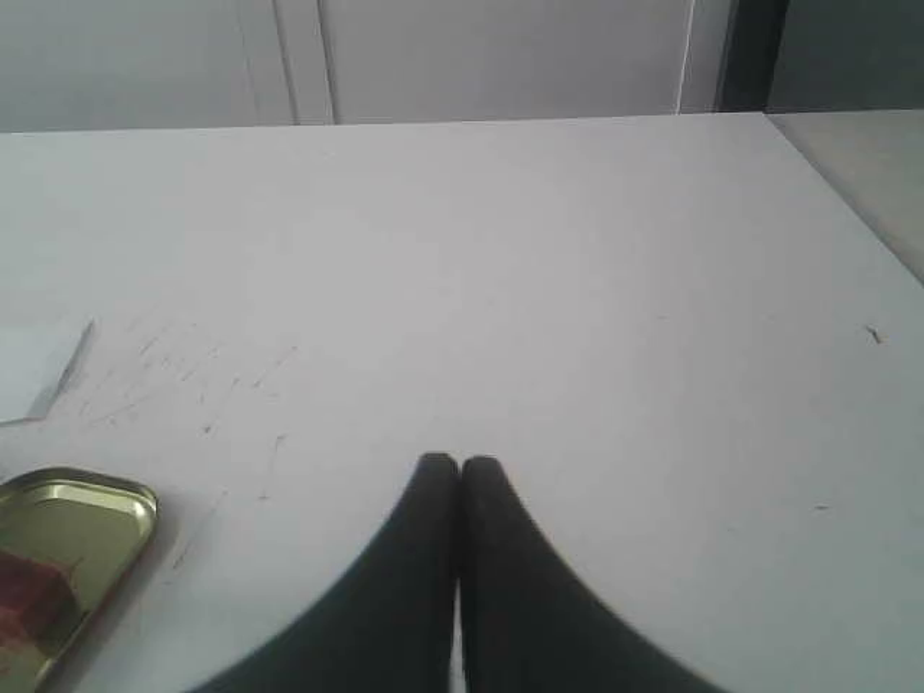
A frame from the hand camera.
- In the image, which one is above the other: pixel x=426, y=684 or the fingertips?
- The fingertips appear above pixel x=426, y=684 in the image.
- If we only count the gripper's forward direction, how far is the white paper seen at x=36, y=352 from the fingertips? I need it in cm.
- About 29.9 cm along the axis.
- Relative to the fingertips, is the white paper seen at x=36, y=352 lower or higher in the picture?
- In the picture, the white paper seen at x=36, y=352 appears higher than the fingertips.
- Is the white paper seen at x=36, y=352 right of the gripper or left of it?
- Left for the white paper seen at x=36, y=352.
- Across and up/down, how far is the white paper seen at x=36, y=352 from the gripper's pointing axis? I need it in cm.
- Go 25.1 cm left and 10.2 cm down.
